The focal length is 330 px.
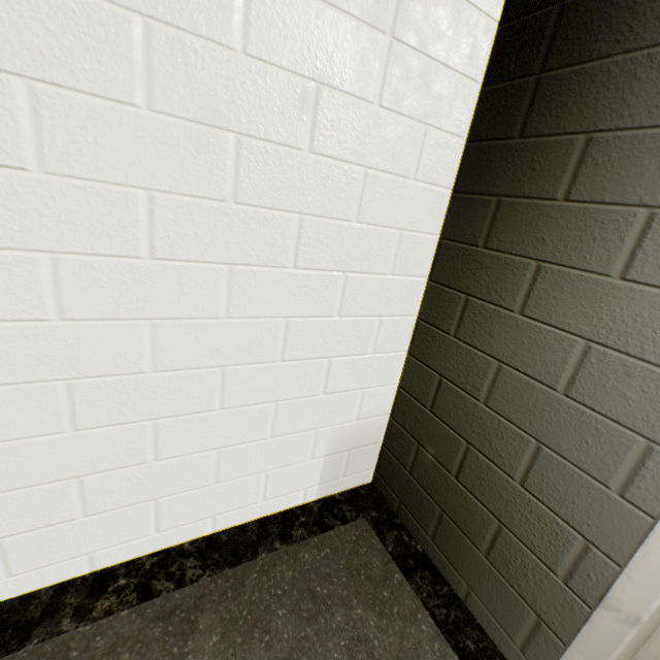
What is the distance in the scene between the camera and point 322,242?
1.07 m

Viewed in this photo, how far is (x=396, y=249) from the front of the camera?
1217 millimetres

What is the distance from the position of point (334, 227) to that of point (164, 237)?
499 millimetres

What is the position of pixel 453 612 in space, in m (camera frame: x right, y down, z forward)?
(0.45, 1.03, 1.21)

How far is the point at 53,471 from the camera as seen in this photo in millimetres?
945

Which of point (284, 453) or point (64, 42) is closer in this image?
point (64, 42)

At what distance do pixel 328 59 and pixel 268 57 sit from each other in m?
0.17

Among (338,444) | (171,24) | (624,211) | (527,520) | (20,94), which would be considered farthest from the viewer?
(338,444)

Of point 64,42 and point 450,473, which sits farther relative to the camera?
point 450,473

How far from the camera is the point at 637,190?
78 cm

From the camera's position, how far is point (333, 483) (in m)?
1.58

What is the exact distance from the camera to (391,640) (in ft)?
3.59

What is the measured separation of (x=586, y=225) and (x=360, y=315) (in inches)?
28.1

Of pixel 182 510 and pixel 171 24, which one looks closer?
pixel 171 24

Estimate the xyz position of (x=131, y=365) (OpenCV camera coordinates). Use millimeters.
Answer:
(-562, 101, 934)

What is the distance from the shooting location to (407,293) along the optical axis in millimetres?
1331

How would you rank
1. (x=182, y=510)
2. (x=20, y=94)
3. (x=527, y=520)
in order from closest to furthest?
(x=20, y=94), (x=527, y=520), (x=182, y=510)

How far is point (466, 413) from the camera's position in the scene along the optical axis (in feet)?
3.96

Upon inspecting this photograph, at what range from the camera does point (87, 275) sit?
31.6 inches

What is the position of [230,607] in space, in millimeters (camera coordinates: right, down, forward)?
(-332, 929, 1103)

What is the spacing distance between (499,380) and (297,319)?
0.70m

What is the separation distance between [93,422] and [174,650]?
722 mm

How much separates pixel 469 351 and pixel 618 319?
439 millimetres
